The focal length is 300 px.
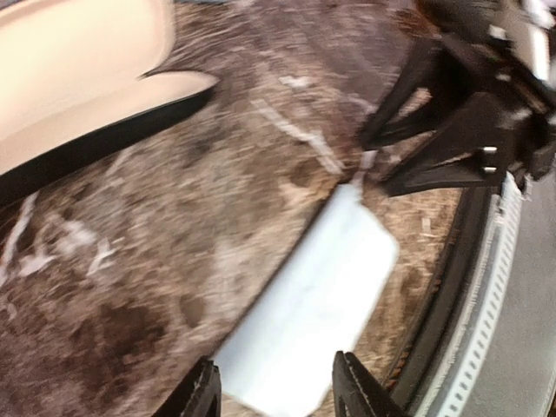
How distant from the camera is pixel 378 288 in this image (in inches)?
7.05

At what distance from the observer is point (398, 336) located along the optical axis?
0.591 ft

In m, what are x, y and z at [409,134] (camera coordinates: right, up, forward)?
(0.091, 0.049, 0.176)

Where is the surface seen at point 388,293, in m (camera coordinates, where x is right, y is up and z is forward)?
(0.079, -0.056, 0.183)

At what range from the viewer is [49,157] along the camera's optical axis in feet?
0.266

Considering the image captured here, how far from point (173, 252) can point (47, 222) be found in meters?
0.066

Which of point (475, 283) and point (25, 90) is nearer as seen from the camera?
point (25, 90)

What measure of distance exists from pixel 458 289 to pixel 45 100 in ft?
1.034

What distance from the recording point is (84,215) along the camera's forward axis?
0.124m

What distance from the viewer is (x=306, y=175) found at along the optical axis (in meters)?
0.176

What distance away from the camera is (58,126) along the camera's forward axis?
111 millimetres

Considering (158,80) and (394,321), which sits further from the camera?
(394,321)

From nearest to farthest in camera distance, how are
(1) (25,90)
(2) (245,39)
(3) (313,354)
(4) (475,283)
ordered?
(1) (25,90) < (3) (313,354) < (2) (245,39) < (4) (475,283)

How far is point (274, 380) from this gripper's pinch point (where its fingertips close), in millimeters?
61

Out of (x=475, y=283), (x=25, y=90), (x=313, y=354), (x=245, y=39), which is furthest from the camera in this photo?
(x=475, y=283)

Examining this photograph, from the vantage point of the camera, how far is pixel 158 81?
0.445ft

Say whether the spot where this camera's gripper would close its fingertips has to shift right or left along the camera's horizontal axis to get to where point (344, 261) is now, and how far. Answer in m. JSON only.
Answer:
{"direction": "right", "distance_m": 0.041}

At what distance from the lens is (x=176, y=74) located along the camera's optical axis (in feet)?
0.482

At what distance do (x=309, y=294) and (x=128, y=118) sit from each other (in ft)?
0.409

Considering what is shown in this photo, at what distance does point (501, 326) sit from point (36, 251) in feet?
1.284

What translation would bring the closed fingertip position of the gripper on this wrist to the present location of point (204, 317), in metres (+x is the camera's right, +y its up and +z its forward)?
(-0.035, 0.001, 0.045)

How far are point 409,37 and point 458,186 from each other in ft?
0.724

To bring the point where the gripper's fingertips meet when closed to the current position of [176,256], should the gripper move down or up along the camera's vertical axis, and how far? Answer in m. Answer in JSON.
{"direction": "up", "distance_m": 0.031}

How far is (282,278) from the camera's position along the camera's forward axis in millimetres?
156

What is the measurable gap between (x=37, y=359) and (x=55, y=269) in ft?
0.152

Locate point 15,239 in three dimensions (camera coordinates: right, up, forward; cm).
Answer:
(-12.4, -1.4, 10.7)
